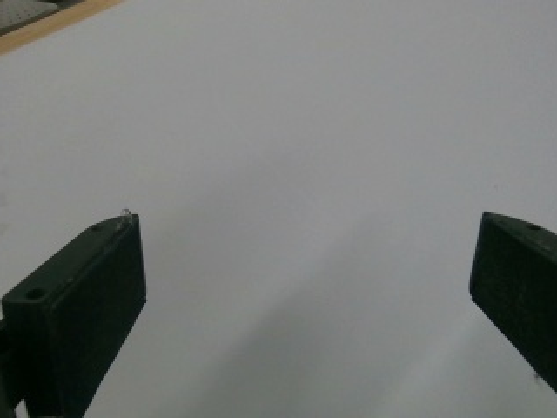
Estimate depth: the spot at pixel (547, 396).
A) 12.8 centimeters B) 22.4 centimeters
A
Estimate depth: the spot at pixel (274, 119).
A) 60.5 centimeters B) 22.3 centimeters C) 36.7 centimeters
B
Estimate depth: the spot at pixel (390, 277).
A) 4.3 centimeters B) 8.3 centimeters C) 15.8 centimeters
C
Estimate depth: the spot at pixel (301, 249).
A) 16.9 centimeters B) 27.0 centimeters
A
